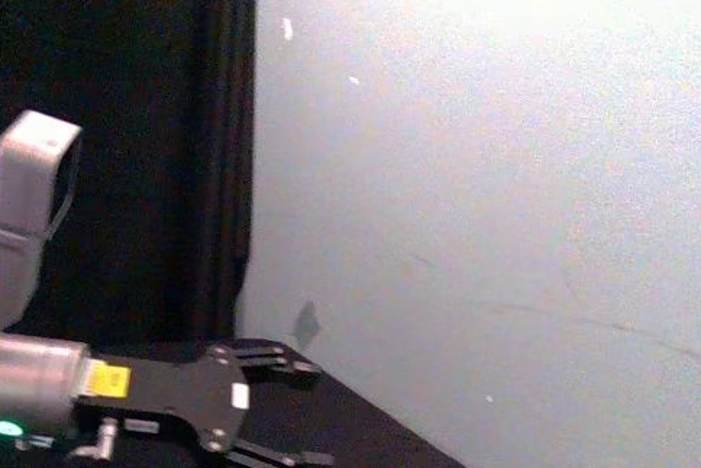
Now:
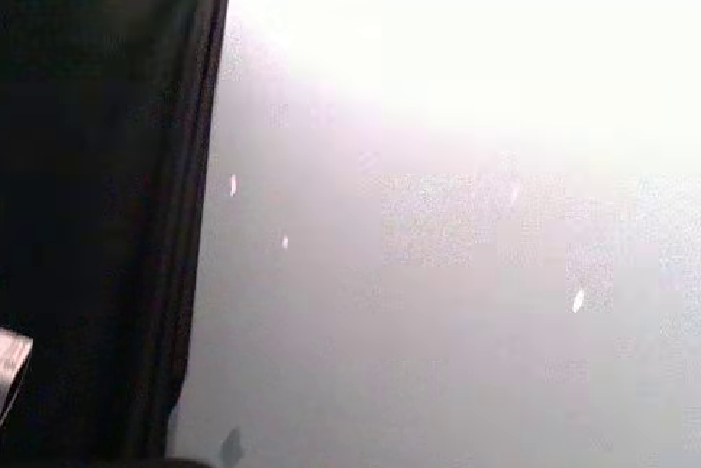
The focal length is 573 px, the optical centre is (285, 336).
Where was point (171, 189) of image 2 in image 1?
[218, 43]
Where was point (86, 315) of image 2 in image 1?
[140, 194]
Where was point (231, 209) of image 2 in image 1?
[287, 54]
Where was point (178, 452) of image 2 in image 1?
[249, 331]
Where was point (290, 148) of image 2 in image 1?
out of view
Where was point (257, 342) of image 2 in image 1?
[327, 203]
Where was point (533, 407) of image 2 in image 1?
[693, 214]
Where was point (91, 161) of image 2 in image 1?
[128, 16]
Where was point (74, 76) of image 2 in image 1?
out of view
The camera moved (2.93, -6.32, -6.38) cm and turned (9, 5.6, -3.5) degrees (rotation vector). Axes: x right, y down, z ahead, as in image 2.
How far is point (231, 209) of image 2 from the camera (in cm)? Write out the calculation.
Same point in image 1: (287, 54)
Lens distortion: small
Without the rotation = (287, 54) rotated by (-9, -5.6, 3.5) degrees = (246, 157)
Parallax in y = 157 − 209 = -52 px
Pixels from centre = 157 − 336 = -179 px
Depth = (focal length × move down − pixels from centre × move ahead) / parallax = (573 × (-6.32) − (-179) × (-6.38)) / (-52) = (-3621.36 − 1142.02) / (-52) = -4763.38 / (-52) = 91.6 cm
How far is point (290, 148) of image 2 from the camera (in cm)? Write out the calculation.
Same point in image 1: out of view, so can't triangulate
Depth by eye ≈ 79.5 cm
